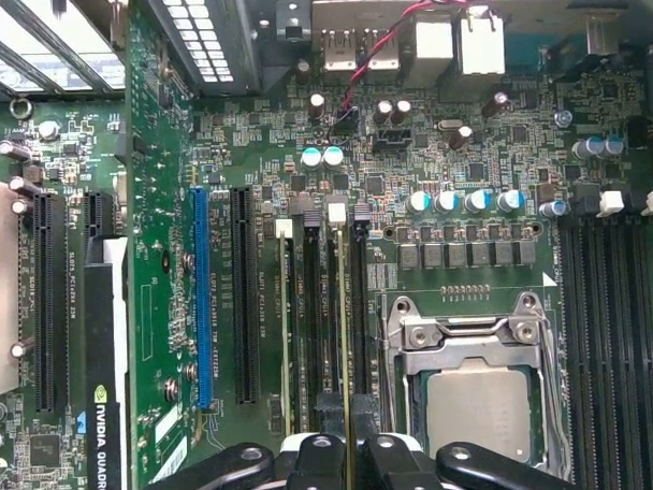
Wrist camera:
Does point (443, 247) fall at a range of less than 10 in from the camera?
yes
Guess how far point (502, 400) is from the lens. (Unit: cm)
17.8 cm, roughly.
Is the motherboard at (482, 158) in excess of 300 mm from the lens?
no
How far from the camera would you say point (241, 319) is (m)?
0.176 m, roughly.
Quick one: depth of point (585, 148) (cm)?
I'd estimate 18.8 cm.
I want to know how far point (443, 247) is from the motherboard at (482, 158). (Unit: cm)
I get 4.5 cm.
